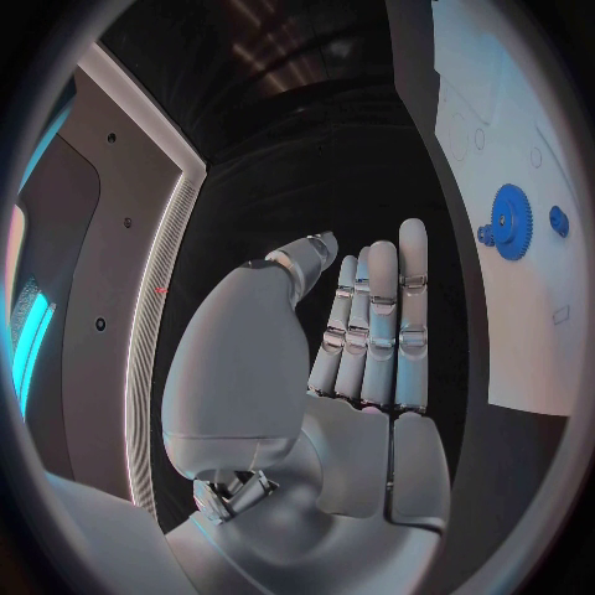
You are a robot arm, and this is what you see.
Estimate the distance from the camera to pixel column 253, row 253. Answer in cm. Answer in a sentence.
From where the picture was taken, pixel column 253, row 253 is about 90.2 cm away.

What distance is pixel column 330, row 213 from the camera at? Answer in cm. Answer in a sentence.
The camera's distance to pixel column 330, row 213 comes out to 77.3 cm.

Which sits closer to the camera, pixel column 332, row 171 or pixel column 237, row 118, in this frame? Answer in a sentence.
Pixel column 332, row 171 and pixel column 237, row 118 differ in depth, and the closer of them is pixel column 332, row 171.

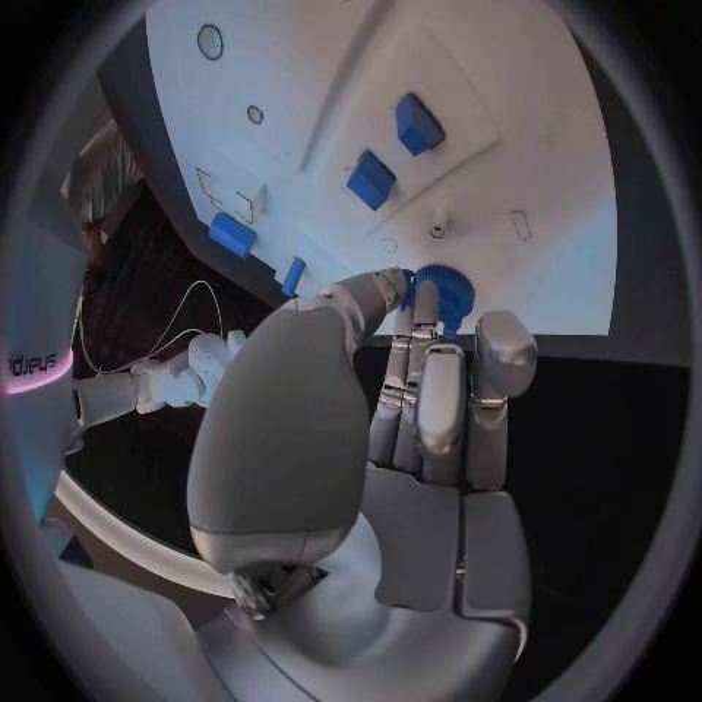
Estimate the distance from the camera to pixel column 277, row 225. Answer in cm. Answer in a sentence.
From where the picture was taken, pixel column 277, row 225 is about 20.3 cm away.

What distance is pixel column 378, row 174 from the camera at? Answer in cm. Answer in a sentence.
The camera's distance to pixel column 378, row 174 comes out to 9.2 cm.

Which sits closer to the camera, pixel column 347, row 170 or the blue gear at pixel column 443, row 290, in this frame? Answer in a sentence.
Pixel column 347, row 170 and the blue gear at pixel column 443, row 290 differ in depth, and the closer of them is pixel column 347, row 170.

